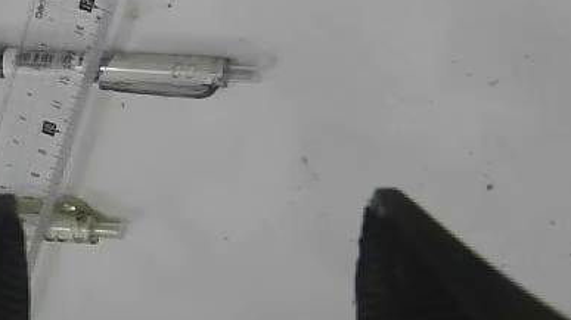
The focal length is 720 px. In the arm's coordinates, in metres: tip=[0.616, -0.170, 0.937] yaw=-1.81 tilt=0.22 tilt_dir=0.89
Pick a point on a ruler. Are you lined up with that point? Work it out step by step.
Ruler: at (71, 15)
Going straight down, the gripper lands at: (261, 1)
Offset right in the picture ≈ -0.070 m
Offset up in the picture ≈ -0.009 m
Picture right, in the arm's axes = (cos(yaw), sin(yaw)) = (cos(-1.81), sin(-1.81)) = (-0.237, -0.972)
Picture up, in the arm's axes = (-sin(yaw), cos(yaw)) = (0.972, -0.237)
Move = offset right × picture right + offset up × picture up = -0.070 × (-0.237, -0.972) + (-0.009) × (0.972, -0.237) = (0.008, 0.070) m
New position = tip + move = (0.616, -0.170) + (0.008, 0.070) = (0.624, -0.100) m
Length of the move = √(0.008² + 0.070²) = 0.070 m
Lined up (within 0.02 m)? 0.070 ≥ 0.02, so no
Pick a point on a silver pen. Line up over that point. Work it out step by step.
Silver pen: at (154, 74)
Going straight down, the gripper lands at: (261, 1)
Offset right in the picture ≈ -0.037 m
Offset up in the picture ≈ -0.026 m
Picture right, in the arm's axes = (cos(yaw), sin(yaw)) = (cos(-1.81), sin(-1.81)) = (-0.237, -0.972)
Picture up, in the arm's axes = (-sin(yaw), cos(yaw)) = (0.972, -0.237)
Move = offset right × picture right + offset up × picture up = -0.037 × (-0.237, -0.972) + (-0.026) × (0.972, -0.237) = (-0.017, 0.042) m
New position = tip + move = (0.616, -0.170) + (-0.017, 0.042) = (0.599, -0.128) m
Length of the move = √((-0.017)² + 0.042²) = 0.045 m
Already lined up (within 0.02 m)? 0.045 ≥ 0.02, so no
